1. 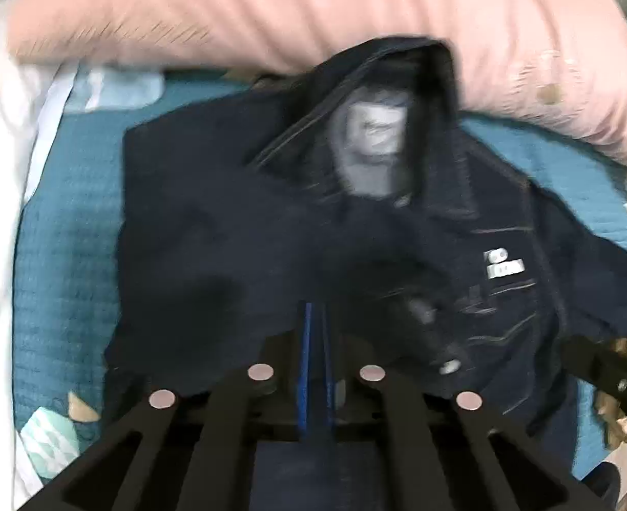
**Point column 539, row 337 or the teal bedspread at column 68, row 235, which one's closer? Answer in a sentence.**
Between the teal bedspread at column 68, row 235 and point column 539, row 337, the one more in the foreground is the teal bedspread at column 68, row 235.

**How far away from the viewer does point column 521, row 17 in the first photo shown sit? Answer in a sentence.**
Relative to the camera, point column 521, row 17 in the first photo shown sits at a depth of 7.0 inches.

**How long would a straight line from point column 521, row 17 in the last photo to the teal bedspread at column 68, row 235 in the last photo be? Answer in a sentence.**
Measured in 3D, the distance from point column 521, row 17 in the last photo to the teal bedspread at column 68, row 235 in the last photo is 17.7 inches.

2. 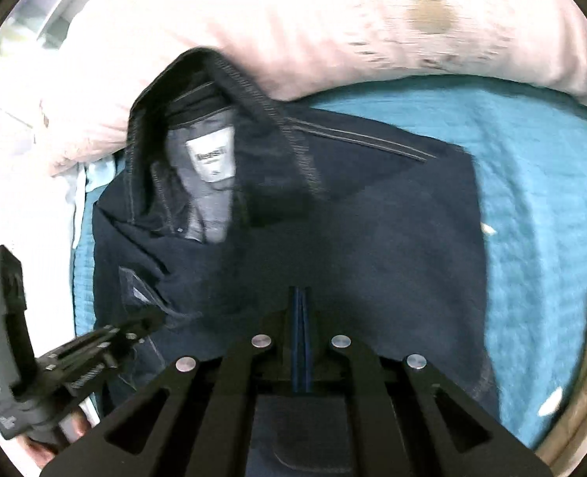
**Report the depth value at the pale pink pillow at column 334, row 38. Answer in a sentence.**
Relative to the camera, the pale pink pillow at column 334, row 38 sits at a depth of 5.4 inches.

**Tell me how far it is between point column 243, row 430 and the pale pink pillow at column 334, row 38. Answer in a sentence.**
distance from point column 243, row 430 to the pale pink pillow at column 334, row 38 is roughly 9.0 inches

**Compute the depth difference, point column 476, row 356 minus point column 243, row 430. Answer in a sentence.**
Subtracting the depth of point column 243, row 430 from that of point column 476, row 356 gives 3.3 inches.

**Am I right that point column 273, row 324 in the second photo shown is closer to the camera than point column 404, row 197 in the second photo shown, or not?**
Yes

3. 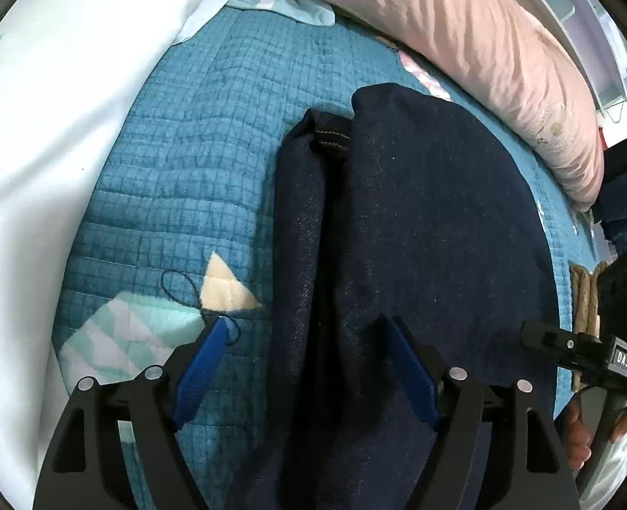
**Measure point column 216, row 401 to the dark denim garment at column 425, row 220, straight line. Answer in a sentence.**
The vector from point column 216, row 401 to the dark denim garment at column 425, row 220 has a length of 6.0 inches.

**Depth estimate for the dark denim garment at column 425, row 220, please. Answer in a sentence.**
The dark denim garment at column 425, row 220 is at a depth of 5.4 inches.

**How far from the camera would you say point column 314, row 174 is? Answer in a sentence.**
From the viewpoint of this photo, point column 314, row 174 is 5.3 inches away.

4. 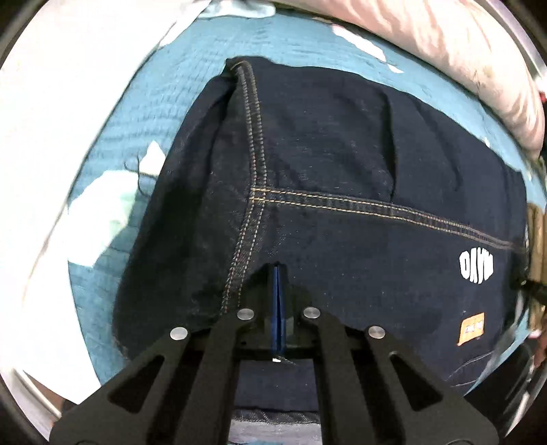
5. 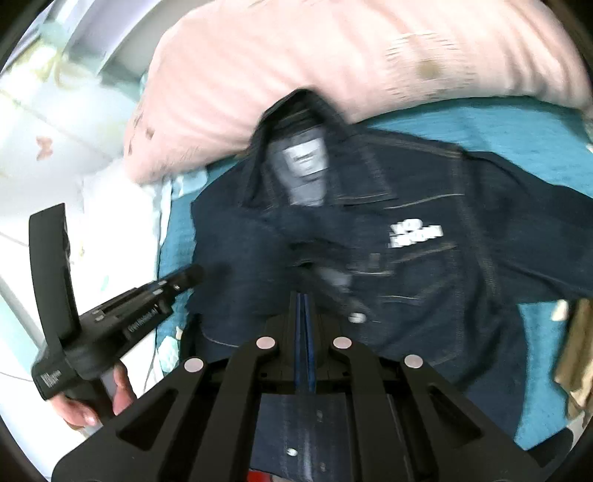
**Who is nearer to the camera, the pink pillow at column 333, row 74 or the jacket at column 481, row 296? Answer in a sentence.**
Between the pink pillow at column 333, row 74 and the jacket at column 481, row 296, the one more in the foreground is the jacket.

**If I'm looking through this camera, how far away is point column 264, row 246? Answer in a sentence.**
By my estimate, point column 264, row 246 is 13.1 inches from the camera.

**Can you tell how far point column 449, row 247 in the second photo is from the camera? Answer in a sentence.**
Point column 449, row 247 in the second photo lies at roughly 6.1 inches from the camera.

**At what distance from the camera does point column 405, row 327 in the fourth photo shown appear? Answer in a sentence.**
In camera coordinates, point column 405, row 327 in the fourth photo shown has a depth of 4.5 inches.

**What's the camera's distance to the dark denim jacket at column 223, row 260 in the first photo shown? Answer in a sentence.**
From where the picture was taken, the dark denim jacket at column 223, row 260 in the first photo shown is about 8.7 inches away.

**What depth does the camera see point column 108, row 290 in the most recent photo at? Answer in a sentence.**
Point column 108, row 290 in the most recent photo has a depth from the camera of 19.5 inches.

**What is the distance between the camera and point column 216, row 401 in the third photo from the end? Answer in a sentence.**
The distance from the camera to point column 216, row 401 in the third photo from the end is 4.4 inches.

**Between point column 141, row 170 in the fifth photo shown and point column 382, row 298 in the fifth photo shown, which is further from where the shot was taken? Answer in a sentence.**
Of point column 382, row 298 in the fifth photo shown and point column 141, row 170 in the fifth photo shown, the more distant from the viewpoint is point column 141, row 170 in the fifth photo shown.

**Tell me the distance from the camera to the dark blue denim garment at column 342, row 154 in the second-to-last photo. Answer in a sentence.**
The depth at the dark blue denim garment at column 342, row 154 in the second-to-last photo is 5.2 inches.

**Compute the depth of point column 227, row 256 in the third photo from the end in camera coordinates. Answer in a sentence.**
Point column 227, row 256 in the third photo from the end sits 5.2 inches from the camera.

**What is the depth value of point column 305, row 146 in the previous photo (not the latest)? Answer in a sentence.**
Measured from the camera, point column 305, row 146 in the previous photo (not the latest) is 5.2 inches away.

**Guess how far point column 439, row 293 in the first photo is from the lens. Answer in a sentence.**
The distance from the camera to point column 439, row 293 in the first photo is 10.0 inches.

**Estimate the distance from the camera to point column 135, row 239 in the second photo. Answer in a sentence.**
Point column 135, row 239 in the second photo appears at a camera distance of 9.1 inches.

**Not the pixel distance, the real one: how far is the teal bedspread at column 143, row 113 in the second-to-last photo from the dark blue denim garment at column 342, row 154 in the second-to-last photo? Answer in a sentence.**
Going straight from the teal bedspread at column 143, row 113 in the second-to-last photo to the dark blue denim garment at column 342, row 154 in the second-to-last photo covers 7.1 inches.

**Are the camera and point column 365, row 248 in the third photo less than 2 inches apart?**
No

